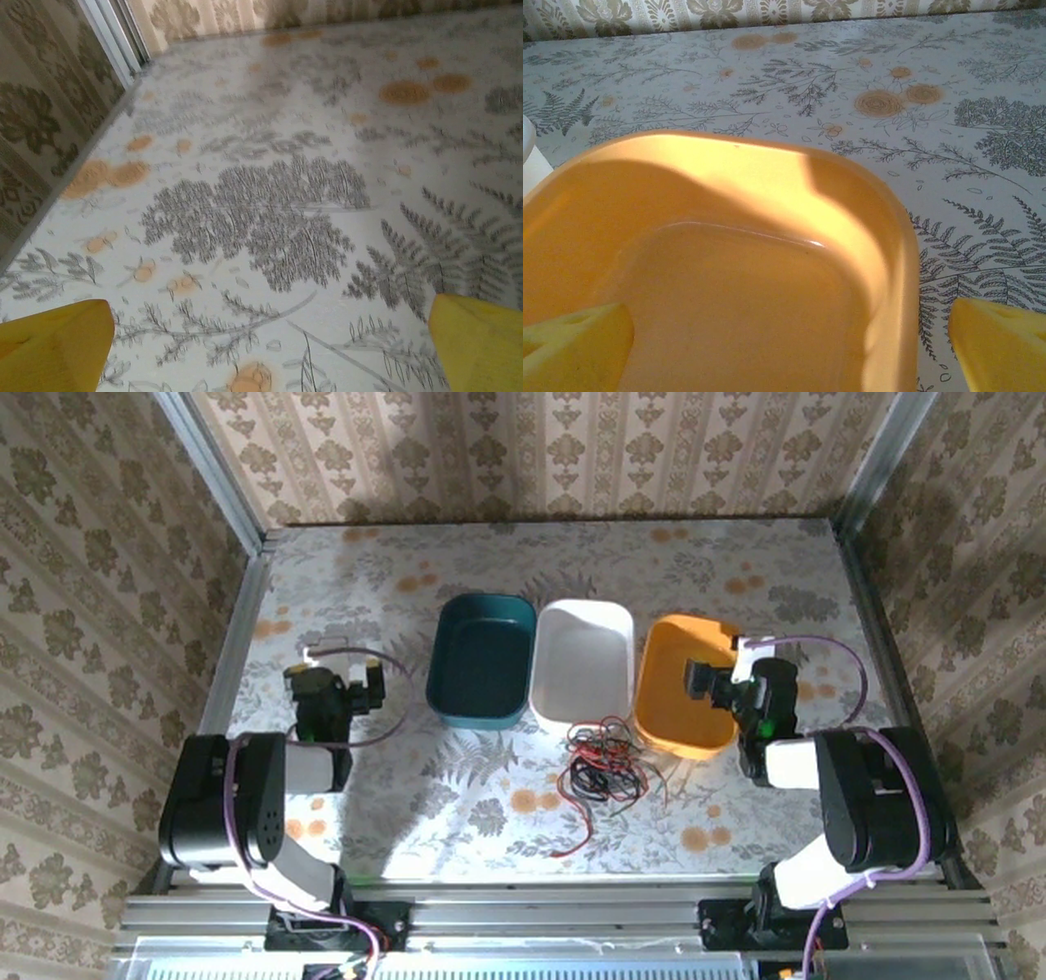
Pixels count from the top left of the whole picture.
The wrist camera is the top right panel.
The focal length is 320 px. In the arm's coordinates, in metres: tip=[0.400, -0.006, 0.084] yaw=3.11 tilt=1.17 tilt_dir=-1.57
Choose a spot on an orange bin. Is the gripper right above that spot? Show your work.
Orange bin: pixel (727, 270)
Spot straight below the gripper: (801, 373)
Error right in the image ≈ -0.039 m
Error up in the image ≈ 0.052 m
Image right, in the arm's axes = (cos(yaw), sin(yaw)) = (cos(3.11), sin(3.11)) = (-1.000, 0.032)
Image up, in the arm's axes = (-sin(yaw), cos(yaw)) = (-0.032, -1.000)
Move = error right × image right + error up × image up = -0.039 × (-1.000, 0.032) + 0.052 × (-0.032, -1.000) = (0.037, -0.053) m
Target = tip + move = (0.400, -0.006) + (0.037, -0.053) = (0.437, -0.059) m
Length of the move = √(0.037² + (-0.053)²) = 0.065 m
Lined up (within 0.02 m)? 0.065 ≥ 0.02, so no
